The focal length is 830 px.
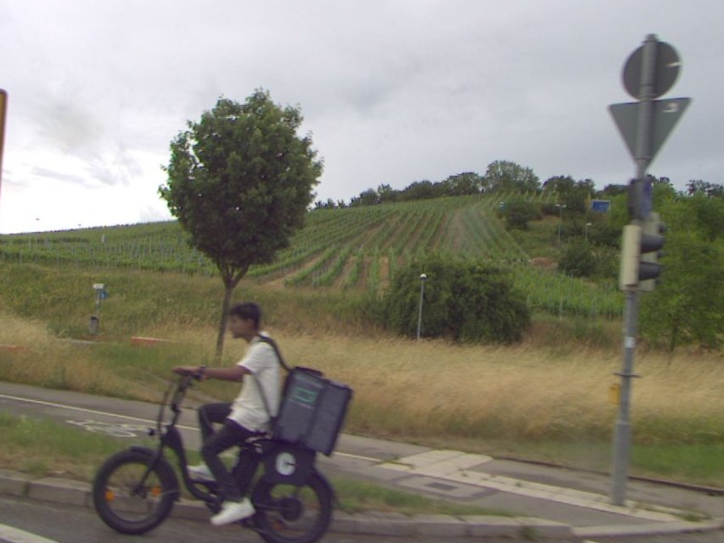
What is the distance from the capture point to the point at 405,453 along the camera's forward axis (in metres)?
10.5

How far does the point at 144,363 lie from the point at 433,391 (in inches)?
456

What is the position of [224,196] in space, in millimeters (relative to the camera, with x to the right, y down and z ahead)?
(-2812, -1440, 16905)

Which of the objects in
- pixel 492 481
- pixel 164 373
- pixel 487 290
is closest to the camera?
pixel 492 481

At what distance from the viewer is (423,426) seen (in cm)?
1223

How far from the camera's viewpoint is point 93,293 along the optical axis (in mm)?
48897

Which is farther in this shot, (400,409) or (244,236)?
(244,236)

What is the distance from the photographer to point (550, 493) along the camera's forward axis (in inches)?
341

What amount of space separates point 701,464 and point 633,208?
12.3ft

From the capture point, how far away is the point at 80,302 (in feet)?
156

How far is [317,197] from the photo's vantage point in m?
17.5

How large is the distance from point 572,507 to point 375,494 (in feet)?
7.11

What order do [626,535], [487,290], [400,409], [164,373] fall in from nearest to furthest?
1. [626,535]
2. [400,409]
3. [164,373]
4. [487,290]

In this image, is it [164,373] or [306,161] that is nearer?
[306,161]

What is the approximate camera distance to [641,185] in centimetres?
878

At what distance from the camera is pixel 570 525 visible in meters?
6.91

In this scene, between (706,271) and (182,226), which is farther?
(706,271)

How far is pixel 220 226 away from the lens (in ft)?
56.6

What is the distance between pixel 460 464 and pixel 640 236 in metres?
3.43

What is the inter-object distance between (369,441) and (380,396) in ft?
5.44

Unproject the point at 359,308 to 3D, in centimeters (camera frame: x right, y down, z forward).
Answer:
(-21, 195, 4455)

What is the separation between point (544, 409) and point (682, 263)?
17.4 m

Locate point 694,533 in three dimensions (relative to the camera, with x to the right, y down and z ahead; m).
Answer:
(3.02, 2.30, 7.58)
